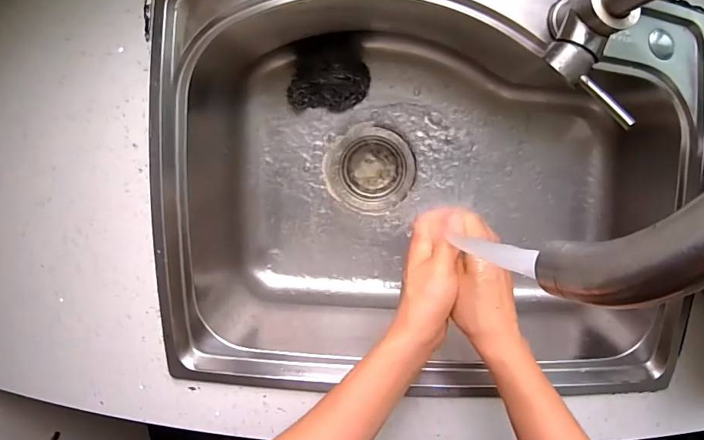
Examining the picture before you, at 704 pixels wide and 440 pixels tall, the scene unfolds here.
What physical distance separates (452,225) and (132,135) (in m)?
0.324

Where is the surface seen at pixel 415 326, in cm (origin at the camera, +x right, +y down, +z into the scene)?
(5.0, 8.4, 36.4)

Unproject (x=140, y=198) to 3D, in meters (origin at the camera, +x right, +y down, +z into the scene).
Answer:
(-0.215, -0.025, 0.446)

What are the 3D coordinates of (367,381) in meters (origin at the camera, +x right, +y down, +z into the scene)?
(0.012, 0.126, 0.355)

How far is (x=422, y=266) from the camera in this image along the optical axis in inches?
15.10

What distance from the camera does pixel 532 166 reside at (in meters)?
0.585

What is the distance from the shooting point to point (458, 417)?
1.511 feet

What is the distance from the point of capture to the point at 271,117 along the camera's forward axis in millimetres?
599

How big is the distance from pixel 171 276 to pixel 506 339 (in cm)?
32.9

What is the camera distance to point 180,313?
46.8 cm

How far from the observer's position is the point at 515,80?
568mm

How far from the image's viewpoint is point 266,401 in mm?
478

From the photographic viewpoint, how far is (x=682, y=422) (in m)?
0.450

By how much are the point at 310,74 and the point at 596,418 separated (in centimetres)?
53.8

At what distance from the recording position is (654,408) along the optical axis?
44.7 centimetres
